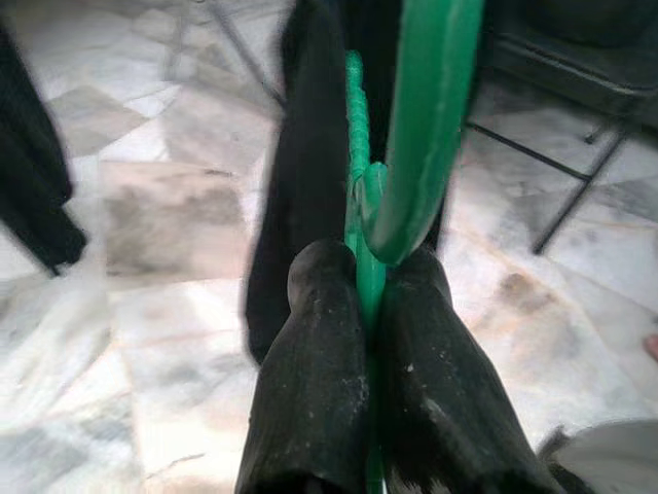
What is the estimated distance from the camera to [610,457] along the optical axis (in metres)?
0.266

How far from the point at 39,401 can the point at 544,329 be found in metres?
0.933

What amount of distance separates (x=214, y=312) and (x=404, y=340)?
0.779 metres

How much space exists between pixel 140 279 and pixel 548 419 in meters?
0.813

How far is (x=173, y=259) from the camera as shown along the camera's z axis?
846 mm

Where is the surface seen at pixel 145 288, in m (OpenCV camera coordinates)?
(-0.361, 0.079, 0.812)

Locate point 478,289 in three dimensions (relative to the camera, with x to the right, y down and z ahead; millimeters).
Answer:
(309, 85, 845)

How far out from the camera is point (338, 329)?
0.062m

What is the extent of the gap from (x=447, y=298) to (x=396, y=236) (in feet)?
0.067

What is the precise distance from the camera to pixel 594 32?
0.727 m

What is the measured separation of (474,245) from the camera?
895 mm

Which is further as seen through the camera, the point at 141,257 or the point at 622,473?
the point at 141,257

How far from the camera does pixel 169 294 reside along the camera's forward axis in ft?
2.656

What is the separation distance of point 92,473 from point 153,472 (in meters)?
0.095

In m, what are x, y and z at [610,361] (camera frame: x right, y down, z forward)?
(0.551, 0.221, 0.799)

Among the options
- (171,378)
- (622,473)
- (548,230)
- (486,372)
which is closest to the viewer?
(486,372)

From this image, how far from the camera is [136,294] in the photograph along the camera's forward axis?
80.4 cm

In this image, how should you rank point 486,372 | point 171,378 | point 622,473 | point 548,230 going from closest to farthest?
point 486,372, point 622,473, point 171,378, point 548,230

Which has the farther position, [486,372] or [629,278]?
[629,278]

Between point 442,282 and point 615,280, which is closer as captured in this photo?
point 442,282

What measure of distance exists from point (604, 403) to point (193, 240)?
2.821 feet

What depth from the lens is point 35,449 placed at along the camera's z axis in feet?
2.174

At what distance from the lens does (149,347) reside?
2.475 ft
